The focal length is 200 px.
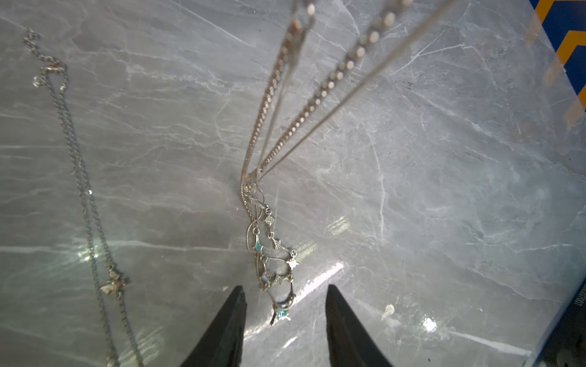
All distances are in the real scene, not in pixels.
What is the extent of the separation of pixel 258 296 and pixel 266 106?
0.411 feet

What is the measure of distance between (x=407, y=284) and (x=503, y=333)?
0.119m

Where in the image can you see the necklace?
(269,223)

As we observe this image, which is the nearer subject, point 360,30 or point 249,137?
point 249,137

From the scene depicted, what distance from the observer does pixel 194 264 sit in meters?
0.126

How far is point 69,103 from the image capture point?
0.395 ft

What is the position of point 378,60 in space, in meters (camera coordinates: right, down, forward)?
(0.092, -0.111, 0.203)

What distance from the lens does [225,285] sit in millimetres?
129

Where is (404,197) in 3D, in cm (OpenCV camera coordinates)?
(10.6, 1.5, 18.4)

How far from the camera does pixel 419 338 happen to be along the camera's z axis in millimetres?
164

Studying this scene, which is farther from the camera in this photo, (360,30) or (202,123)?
(360,30)

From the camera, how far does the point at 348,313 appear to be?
75 mm

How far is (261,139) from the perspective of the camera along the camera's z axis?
0.500 feet

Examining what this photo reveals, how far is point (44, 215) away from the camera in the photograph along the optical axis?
10.9 centimetres

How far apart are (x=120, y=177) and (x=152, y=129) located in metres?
0.033

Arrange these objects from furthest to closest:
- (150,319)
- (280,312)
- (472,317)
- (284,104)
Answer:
(472,317) → (284,104) → (280,312) → (150,319)

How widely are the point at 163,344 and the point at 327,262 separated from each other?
0.110 meters

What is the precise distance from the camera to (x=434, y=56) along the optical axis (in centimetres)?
23.1
